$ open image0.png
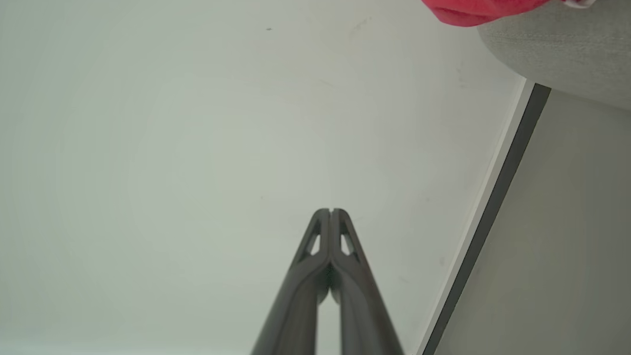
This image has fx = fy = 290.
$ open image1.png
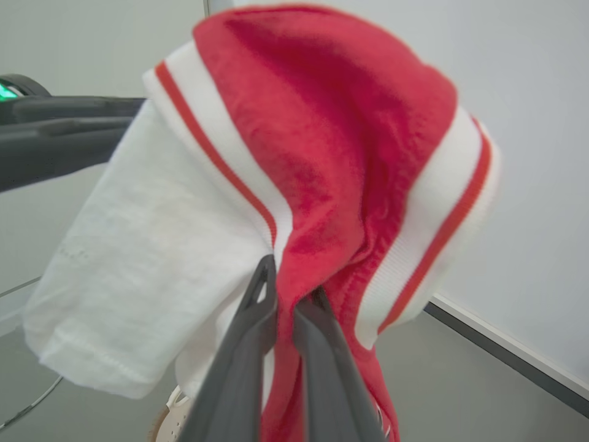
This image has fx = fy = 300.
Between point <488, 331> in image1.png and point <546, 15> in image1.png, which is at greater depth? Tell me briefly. The farther one is point <488, 331> in image1.png.
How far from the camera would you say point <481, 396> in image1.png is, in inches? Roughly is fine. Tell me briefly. 23 in, roughly.
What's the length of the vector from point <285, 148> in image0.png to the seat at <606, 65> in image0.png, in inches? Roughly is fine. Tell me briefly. Roughly 21 in.
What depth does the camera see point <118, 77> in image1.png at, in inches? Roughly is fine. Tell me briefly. 24 in or so.
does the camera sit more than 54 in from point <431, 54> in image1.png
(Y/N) N.
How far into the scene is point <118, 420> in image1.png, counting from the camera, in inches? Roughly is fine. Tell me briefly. Roughly 20 in.
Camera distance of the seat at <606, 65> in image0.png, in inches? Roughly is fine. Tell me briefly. Close to 7 in.
